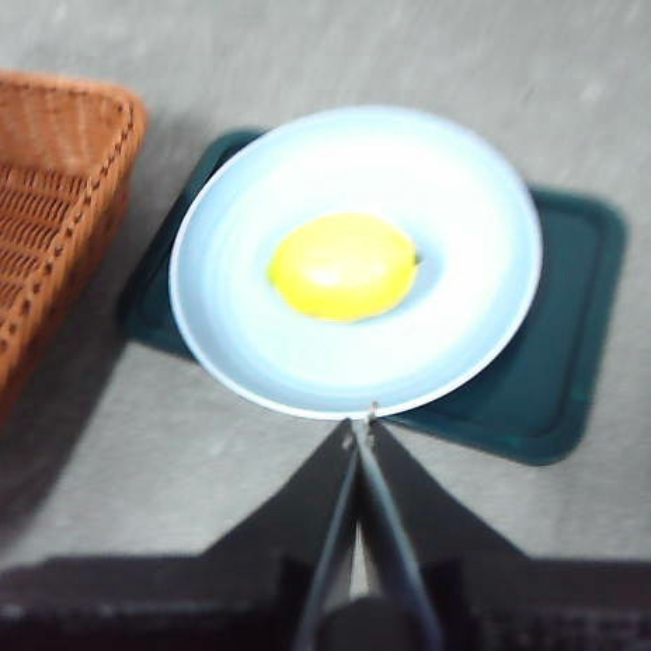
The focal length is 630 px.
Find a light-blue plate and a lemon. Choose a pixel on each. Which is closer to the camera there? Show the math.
Light-blue plate: at (406, 166), depth ~ 38.5 cm
Lemon: at (345, 265), depth ~ 30.4 cm
Compare the depths: 30.4 < 38.5
Closer to the camera: lemon
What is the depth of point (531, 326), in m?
0.34
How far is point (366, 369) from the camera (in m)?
0.33
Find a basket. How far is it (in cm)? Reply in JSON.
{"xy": [16, 160], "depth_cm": 42.3}
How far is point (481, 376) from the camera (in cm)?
32.8
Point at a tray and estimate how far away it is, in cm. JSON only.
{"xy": [521, 411], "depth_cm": 31.6}
